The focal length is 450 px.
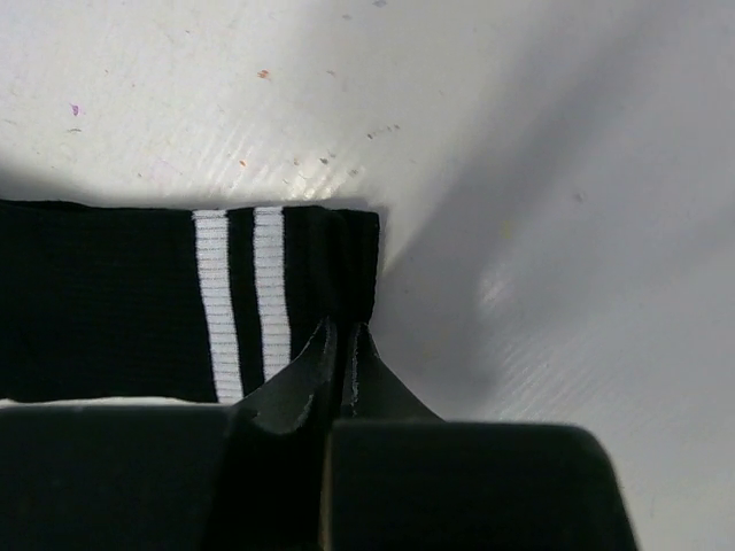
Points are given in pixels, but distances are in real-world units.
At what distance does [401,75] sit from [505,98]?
0.031 metres

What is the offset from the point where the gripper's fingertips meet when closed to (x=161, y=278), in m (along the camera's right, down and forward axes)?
(-0.063, -0.018, 0.001)

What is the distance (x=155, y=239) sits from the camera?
14.8 cm

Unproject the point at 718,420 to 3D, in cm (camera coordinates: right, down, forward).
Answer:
(11.4, 4.6, 14.4)

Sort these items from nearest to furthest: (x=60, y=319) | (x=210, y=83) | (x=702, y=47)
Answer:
(x=702, y=47) < (x=210, y=83) < (x=60, y=319)

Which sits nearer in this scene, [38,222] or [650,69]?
[650,69]

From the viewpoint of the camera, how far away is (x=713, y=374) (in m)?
0.140

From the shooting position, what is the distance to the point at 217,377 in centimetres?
15.8

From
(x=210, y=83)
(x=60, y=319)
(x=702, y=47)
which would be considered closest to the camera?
(x=702, y=47)

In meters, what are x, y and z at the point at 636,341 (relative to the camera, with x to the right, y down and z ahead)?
(0.086, 0.020, 0.141)

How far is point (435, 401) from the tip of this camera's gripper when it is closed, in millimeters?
41

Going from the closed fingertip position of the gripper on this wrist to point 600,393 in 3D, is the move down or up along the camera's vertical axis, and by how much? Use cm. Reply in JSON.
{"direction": "down", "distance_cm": 2.0}

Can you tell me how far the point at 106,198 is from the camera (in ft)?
0.509

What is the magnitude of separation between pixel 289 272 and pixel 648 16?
0.398 feet

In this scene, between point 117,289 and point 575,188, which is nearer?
point 575,188

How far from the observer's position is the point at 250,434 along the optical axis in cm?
3.9

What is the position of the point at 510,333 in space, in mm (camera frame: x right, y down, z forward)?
(47, 18, 146)

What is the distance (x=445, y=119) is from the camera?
13.1cm

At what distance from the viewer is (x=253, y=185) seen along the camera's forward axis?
14.6 cm

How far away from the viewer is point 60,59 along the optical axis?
14.4 cm

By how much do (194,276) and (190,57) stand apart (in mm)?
68

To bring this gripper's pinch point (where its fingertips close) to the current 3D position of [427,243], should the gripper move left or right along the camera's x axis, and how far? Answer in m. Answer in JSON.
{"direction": "right", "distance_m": 0.025}

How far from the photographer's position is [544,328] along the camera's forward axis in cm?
14.4

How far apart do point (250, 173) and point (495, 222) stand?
79 millimetres

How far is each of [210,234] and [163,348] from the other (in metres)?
0.045

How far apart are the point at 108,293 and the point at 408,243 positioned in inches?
4.08

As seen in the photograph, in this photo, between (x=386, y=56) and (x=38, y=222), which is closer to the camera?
(x=386, y=56)
